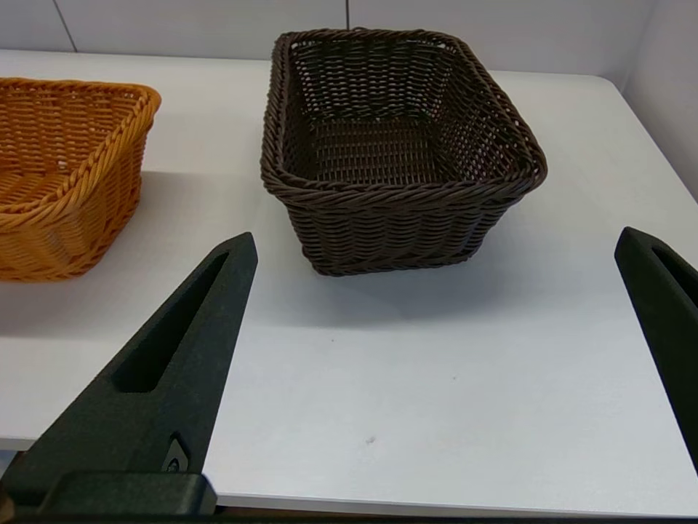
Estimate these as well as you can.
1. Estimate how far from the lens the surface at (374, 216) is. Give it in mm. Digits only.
318
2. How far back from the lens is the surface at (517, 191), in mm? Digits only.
307
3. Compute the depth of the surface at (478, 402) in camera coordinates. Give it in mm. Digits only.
285
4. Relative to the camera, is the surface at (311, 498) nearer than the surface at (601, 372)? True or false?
true
